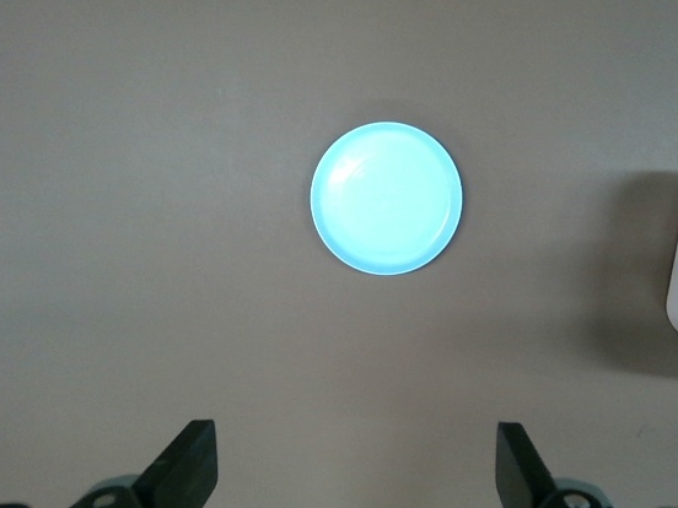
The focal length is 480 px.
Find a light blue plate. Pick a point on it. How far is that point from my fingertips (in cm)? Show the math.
Where the fingertips would meet: at (356, 448), depth ≈ 16.4 cm
Light blue plate: at (386, 189), depth ≈ 59.0 cm
Forward = object depth − fingertip depth = 59.0 − 16.4 = 42.6 cm
Right of the fingertips ≈ 1.1 cm
Down from the fingertips ≈ -16.1 cm
Straight-line distance = √(forward² + right² + down²) = √(42.6² + 1.1² + (-16.1)²) = 45.6 cm
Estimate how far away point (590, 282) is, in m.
0.60
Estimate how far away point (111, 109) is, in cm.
60.1
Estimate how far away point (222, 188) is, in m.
0.61
